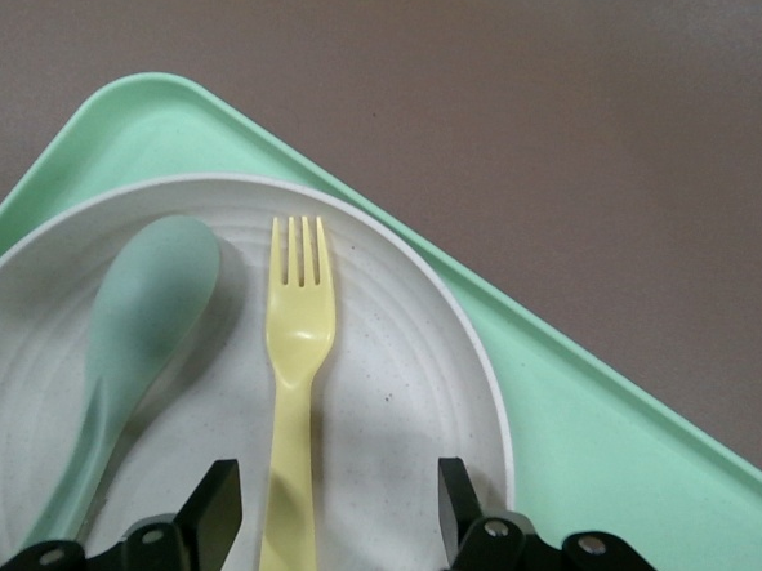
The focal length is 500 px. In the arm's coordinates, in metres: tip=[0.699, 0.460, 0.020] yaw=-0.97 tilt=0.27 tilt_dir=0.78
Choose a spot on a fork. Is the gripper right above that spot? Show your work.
Fork: pixel (301, 294)
Going straight down, the gripper lands at: (343, 473)
Offset right in the image ~ -0.013 m
Offset up in the image ~ 0.064 m
Image right, in the arm's axes = (cos(yaw), sin(yaw)) = (cos(-0.97), sin(-0.97)) = (0.565, -0.825)
Image up, in the arm's axes = (-sin(yaw), cos(yaw)) = (0.825, 0.565)
Move = offset right * image right + offset up * image up = -0.013 * (0.565, -0.825) + 0.064 * (0.825, 0.565) = (0.045, 0.047) m
New position = tip + move = (0.699, 0.460) + (0.045, 0.047) = (0.744, 0.507) m
Length of the move = sqrt(0.045**2 + 0.047**2) = 0.065 m
Lined up (within 0.02 m)? 0.065 >= 0.02, so no
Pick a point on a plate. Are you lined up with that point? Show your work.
Plate: pixel (408, 395)
Going straight down, the gripper lands at: (343, 473)
Offset right in the image ~ 0.024 m
Offset up in the image ~ 0.027 m
Image right, in the arm's axes = (cos(yaw), sin(yaw)) = (cos(-0.97), sin(-0.97)) = (0.565, -0.825)
Image up, in the arm's axes = (-sin(yaw), cos(yaw)) = (0.825, 0.565)
Move = offset right * image right + offset up * image up = 0.024 * (0.565, -0.825) + 0.027 * (0.825, 0.565) = (0.036, -0.005) m
New position = tip + move = (0.699, 0.460) + (0.036, -0.005) = (0.735, 0.455) m
Length of the move = sqrt(0.036**2 + (-0.005)**2) = 0.036 m
Lined up (within 0.02 m)? 0.036 >= 0.02, so no
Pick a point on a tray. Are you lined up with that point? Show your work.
Tray: pixel (610, 462)
Going straight down, the gripper lands at: (343, 473)
Offset right in the image ~ 0.096 m
Offset up in the image ~ 0.002 m
Image right, in the arm's axes = (cos(yaw), sin(yaw)) = (cos(-0.97), sin(-0.97)) = (0.565, -0.825)
Image up, in the arm's axes = (-sin(yaw), cos(yaw)) = (0.825, 0.565)
Move = offset right * image right + offset up * image up = 0.096 * (0.565, -0.825) + 0.002 * (0.825, 0.565) = (0.056, -0.078) m
New position = tip + move = (0.699, 0.460) + (0.056, -0.078) = (0.755, 0.382) m
Length of the move = sqrt(0.056**2 + (-0.078)**2) = 0.096 m
Lined up (within 0.02 m)? 0.096 >= 0.02, so no
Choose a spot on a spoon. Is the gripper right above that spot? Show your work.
Spoon: pixel (155, 291)
Going straight down, the gripper lands at: (343, 473)
Offset right in the image ~ -0.059 m
Offset up in the image ~ 0.063 m
Image right, in the arm's axes = (cos(yaw), sin(yaw)) = (cos(-0.97), sin(-0.97)) = (0.565, -0.825)
Image up, in the arm's axes = (-sin(yaw), cos(yaw)) = (0.825, 0.565)
Move = offset right * image right + offset up * image up = -0.059 * (0.565, -0.825) + 0.063 * (0.825, 0.565) = (0.019, 0.084) m
New position = tip + move = (0.699, 0.460) + (0.019, 0.084) = (0.718, 0.544) m
Length of the move = sqrt(0.019**2 + 0.084**2) = 0.086 m
Lined up (within 0.02 m)? 0.086 >= 0.02, so no
